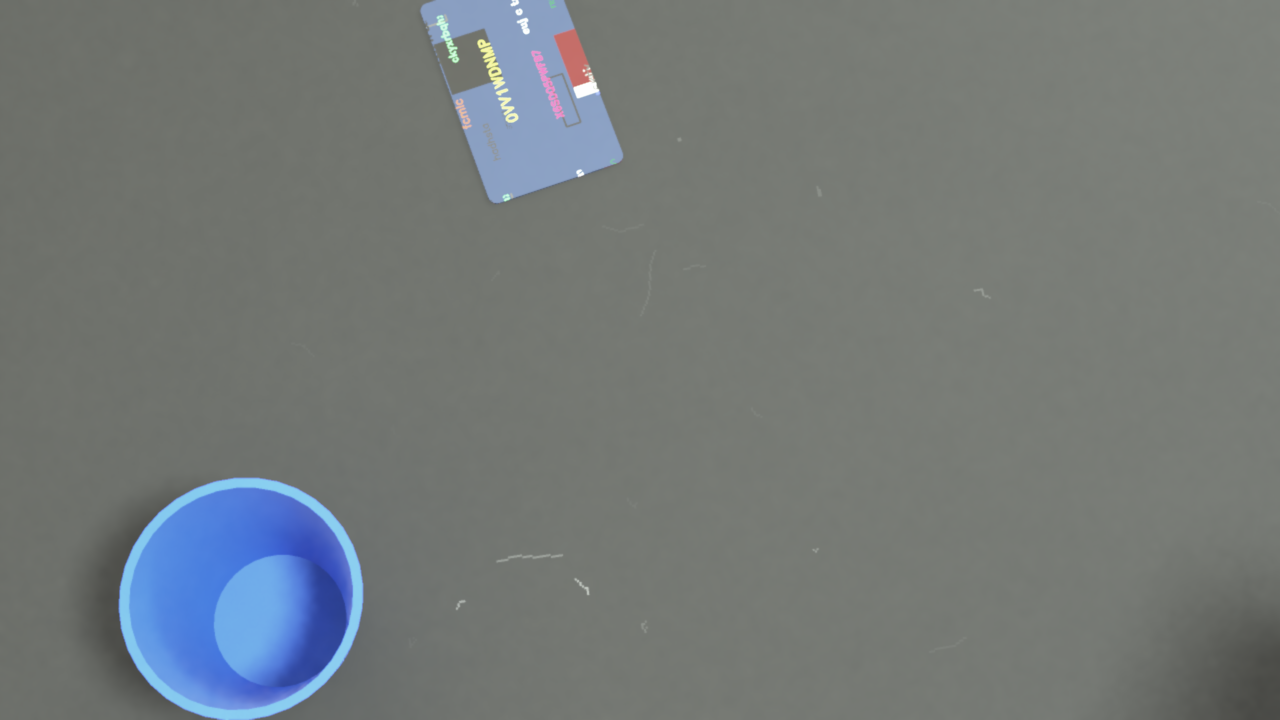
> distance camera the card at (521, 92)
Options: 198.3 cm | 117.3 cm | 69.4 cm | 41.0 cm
69.4 cm
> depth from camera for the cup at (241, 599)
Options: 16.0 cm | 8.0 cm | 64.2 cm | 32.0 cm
64.2 cm
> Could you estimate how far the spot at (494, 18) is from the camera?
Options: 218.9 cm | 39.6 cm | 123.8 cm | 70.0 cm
70.0 cm
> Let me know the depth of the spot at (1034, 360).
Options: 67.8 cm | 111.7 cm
67.8 cm
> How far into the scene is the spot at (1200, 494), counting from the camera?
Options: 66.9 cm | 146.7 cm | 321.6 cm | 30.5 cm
66.9 cm
